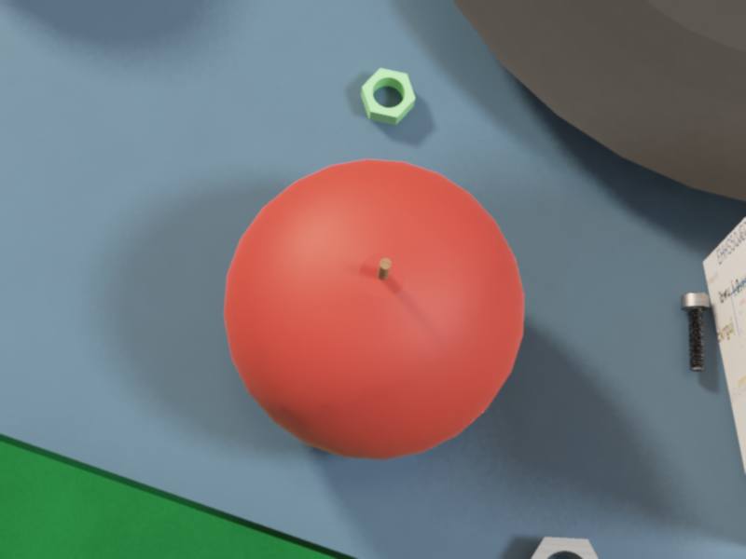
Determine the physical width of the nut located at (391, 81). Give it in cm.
~1.4 cm
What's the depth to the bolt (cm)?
~46.3 cm
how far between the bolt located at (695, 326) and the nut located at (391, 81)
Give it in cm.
~10.6 cm
